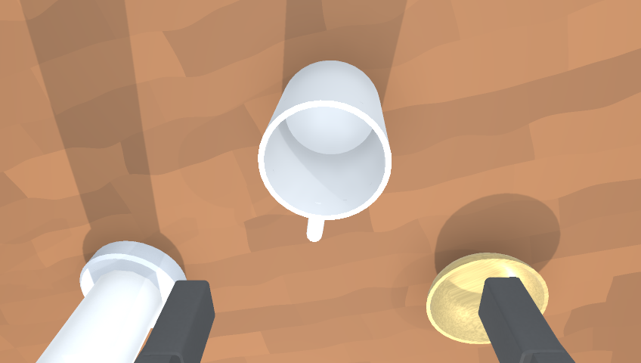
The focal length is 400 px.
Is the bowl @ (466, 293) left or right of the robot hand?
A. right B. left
A
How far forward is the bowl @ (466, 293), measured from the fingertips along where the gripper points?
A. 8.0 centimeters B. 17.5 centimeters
B
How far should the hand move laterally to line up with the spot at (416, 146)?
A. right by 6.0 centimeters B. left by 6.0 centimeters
A
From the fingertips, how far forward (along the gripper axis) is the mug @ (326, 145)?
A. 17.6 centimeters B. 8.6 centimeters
A
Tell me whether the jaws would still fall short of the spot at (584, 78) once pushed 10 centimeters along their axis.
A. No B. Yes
B
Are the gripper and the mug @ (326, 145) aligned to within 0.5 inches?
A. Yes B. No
B
